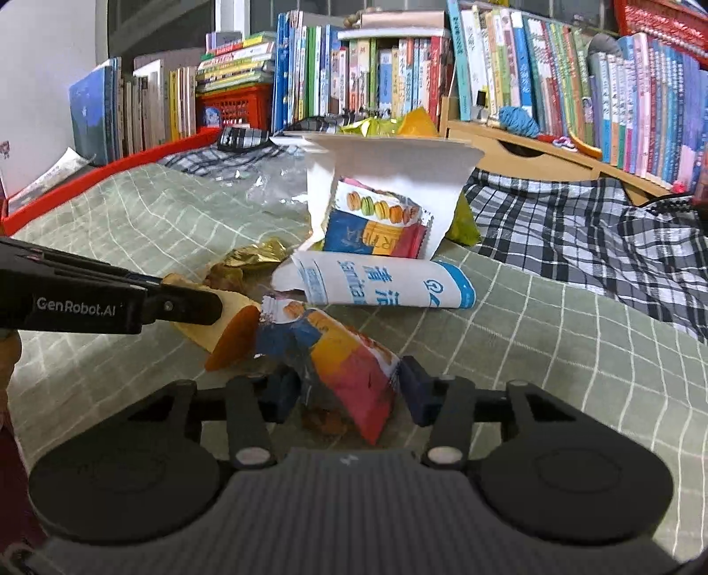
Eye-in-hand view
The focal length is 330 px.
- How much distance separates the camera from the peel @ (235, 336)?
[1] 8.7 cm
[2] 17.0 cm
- 2
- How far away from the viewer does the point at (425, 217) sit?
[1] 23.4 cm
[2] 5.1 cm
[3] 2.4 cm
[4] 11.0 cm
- 1
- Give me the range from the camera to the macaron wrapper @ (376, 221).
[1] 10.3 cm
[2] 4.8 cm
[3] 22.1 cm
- 3
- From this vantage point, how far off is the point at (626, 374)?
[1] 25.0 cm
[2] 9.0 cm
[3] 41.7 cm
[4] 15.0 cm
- 4
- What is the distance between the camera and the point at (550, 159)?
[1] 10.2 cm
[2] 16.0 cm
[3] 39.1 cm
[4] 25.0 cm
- 3
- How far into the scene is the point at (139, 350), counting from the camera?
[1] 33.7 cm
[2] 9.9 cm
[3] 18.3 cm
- 3
